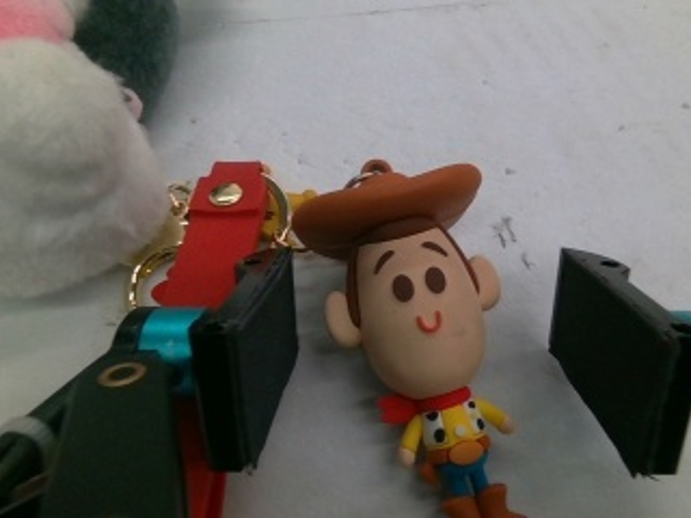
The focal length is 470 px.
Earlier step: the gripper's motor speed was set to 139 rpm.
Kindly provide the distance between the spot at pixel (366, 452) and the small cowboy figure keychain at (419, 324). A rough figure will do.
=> 3 cm
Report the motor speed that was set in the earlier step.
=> 139 rpm
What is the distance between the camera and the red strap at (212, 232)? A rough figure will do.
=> 11 cm
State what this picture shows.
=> A gripper's open jaws are positioned around a toy cowboy keychain, with a fluffy plush nearby.
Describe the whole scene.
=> A cartoon cowboy figurine keychain lies on a pale surface between two black gripper jaws. A red strap with gold-coloured metal hardware is beside it, and part of a fluffy plush toy shows at the upper left.
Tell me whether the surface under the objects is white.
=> Yes, it is white.
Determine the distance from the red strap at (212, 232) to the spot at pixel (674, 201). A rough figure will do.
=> 12 cm
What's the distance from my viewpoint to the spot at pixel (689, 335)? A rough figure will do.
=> 6 cm
